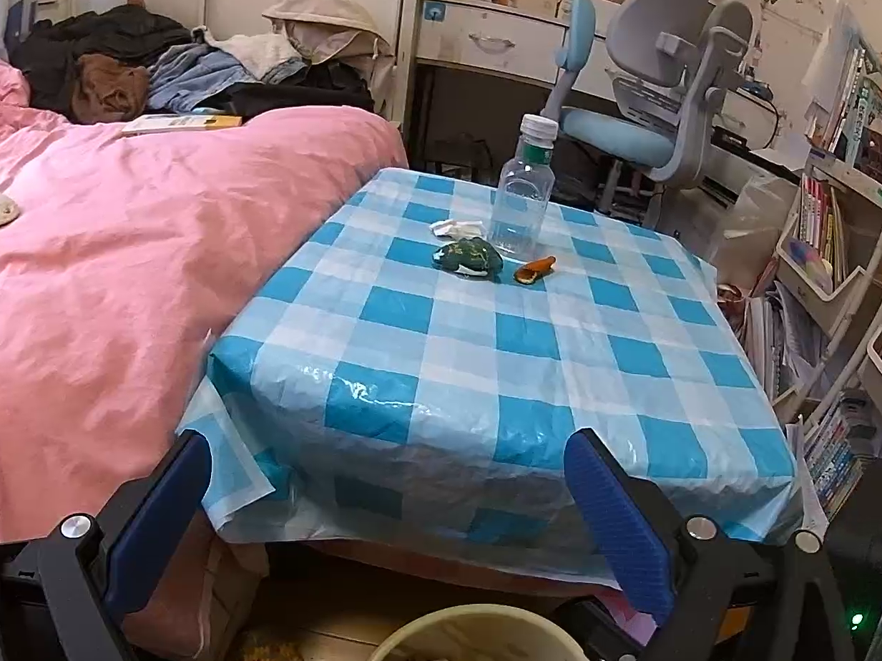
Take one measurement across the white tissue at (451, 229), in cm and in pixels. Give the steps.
True size ≈ 6.3 cm
Edge pixels: (430, 229), (483, 229)
Apparent size = 483 - 430 = 53 px
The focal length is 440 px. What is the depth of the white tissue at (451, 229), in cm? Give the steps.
Depth = focal length · true size / apparent size = 440 · 6.3 / 53 = 52.3 cm
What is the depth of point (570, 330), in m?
0.37
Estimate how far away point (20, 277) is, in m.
0.28
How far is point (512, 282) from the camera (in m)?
0.43
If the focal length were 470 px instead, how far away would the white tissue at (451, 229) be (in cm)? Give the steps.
Depth = focal length · true size / apparent size = 470 · 6.3 / 53 = 55.9 cm
